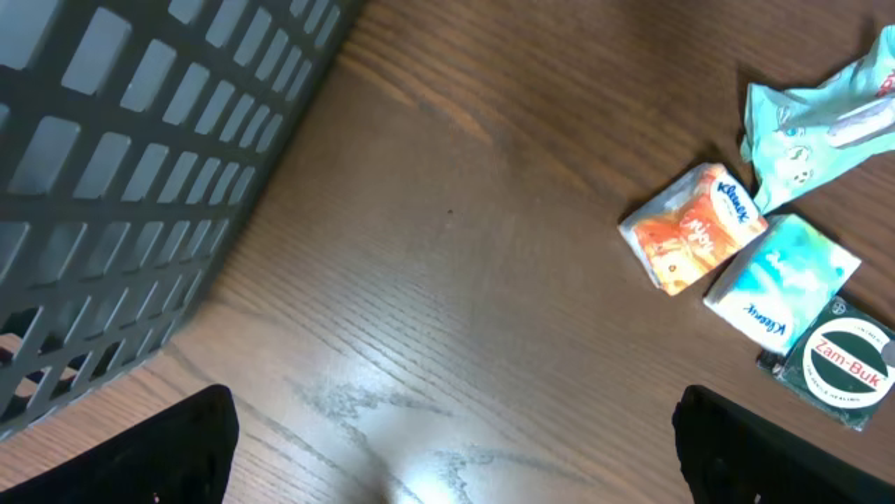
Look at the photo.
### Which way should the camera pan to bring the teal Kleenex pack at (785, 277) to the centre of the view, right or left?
right

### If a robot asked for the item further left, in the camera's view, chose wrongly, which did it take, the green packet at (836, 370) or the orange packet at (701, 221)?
the green packet

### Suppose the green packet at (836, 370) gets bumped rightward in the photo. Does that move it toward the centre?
no

